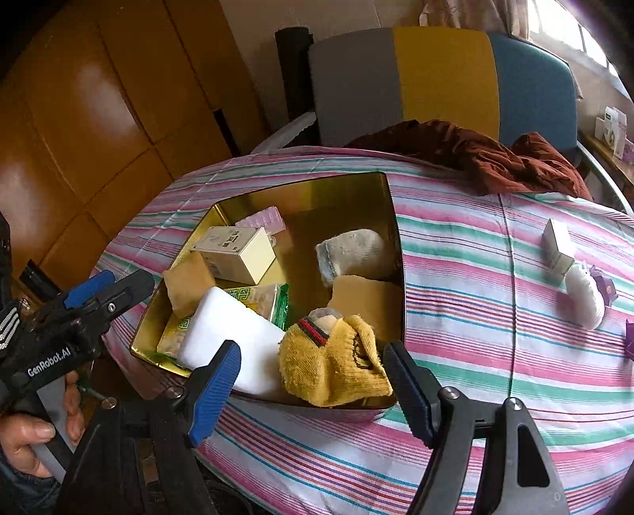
**What's the distance from my viewpoint to the yellow sock? If something is missing from the image, reply "unknown".**
13.6 cm

**Out of the spot at <418, 424> and the spot at <106, 322>, which is closer in?**
the spot at <418, 424>

**Give the pixel coordinates of a brown cloth. If something is missing from the image, reply "unknown".**
<495, 159>

**Estimate the distance from the camera to the spot at <297, 260>.**
30.1 cm

